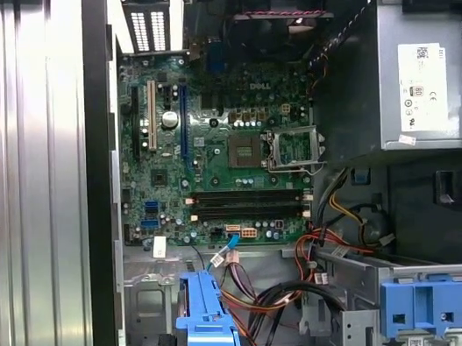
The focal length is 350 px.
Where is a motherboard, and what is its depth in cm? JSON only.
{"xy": [220, 144], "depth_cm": 44.5}
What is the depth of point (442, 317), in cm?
30.1
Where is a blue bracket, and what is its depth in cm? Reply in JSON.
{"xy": [428, 306], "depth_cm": 30.0}
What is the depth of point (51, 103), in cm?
45.9
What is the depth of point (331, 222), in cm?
45.5
